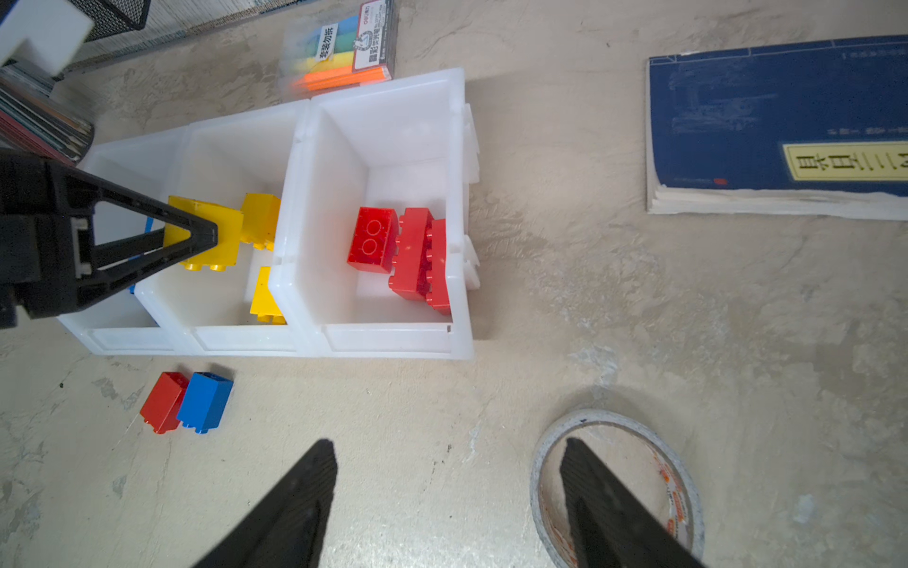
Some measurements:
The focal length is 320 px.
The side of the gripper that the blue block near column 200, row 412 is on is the left.
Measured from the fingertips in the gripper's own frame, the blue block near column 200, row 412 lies 8.3 inches left, 5.2 inches down and 5.4 inches forward.
